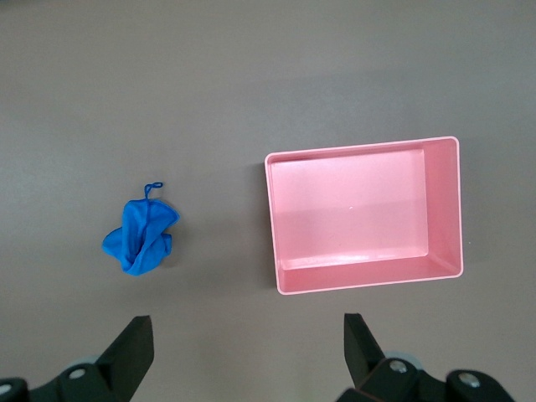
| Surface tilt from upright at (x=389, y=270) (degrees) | 6 |
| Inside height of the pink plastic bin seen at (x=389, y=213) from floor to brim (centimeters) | 9 |
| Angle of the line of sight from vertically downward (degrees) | 6 |
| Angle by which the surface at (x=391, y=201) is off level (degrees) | 1 |
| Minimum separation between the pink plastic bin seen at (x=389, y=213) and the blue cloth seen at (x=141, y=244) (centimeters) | 17 |
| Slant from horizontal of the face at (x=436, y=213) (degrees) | 83 |
